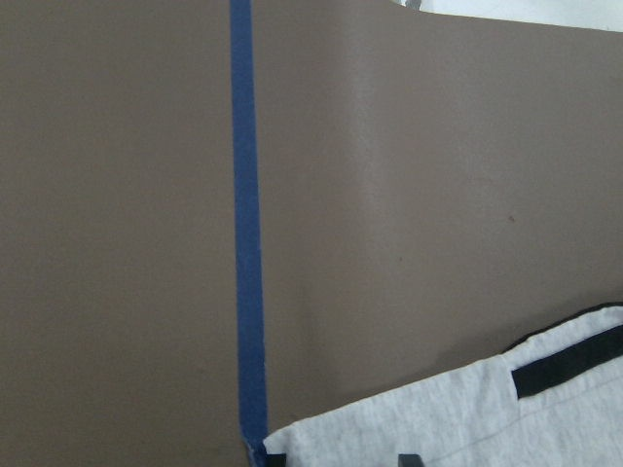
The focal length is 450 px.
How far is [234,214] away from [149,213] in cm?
3.3

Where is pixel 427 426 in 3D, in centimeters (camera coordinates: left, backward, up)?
(-4.2, -16.5, -7.0)

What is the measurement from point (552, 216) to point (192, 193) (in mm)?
167

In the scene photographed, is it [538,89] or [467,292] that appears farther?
[538,89]

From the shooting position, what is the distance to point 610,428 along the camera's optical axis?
0.600ft

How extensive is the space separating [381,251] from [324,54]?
0.102 m

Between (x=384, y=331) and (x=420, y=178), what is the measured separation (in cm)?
7.3

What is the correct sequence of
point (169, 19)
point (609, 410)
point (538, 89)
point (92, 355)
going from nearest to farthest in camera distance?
point (92, 355), point (609, 410), point (169, 19), point (538, 89)

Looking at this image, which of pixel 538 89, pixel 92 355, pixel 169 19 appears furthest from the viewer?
pixel 538 89

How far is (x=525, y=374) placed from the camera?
0.176m

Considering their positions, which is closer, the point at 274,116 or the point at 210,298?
the point at 210,298

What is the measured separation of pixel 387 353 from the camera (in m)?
0.180

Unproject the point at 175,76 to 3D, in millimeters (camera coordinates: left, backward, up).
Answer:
(61, -203, 72)

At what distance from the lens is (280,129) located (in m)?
0.204

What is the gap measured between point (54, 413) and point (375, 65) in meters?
0.201

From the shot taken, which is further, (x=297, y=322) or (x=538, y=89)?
(x=538, y=89)

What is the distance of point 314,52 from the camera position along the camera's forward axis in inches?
8.69

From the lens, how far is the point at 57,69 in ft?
0.636

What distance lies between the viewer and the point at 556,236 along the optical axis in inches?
8.36

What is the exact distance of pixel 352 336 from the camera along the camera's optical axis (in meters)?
0.180

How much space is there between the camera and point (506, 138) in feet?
0.740

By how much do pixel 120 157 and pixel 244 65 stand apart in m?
0.071

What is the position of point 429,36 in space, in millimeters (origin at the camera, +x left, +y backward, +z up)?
(-62, -238, 105)
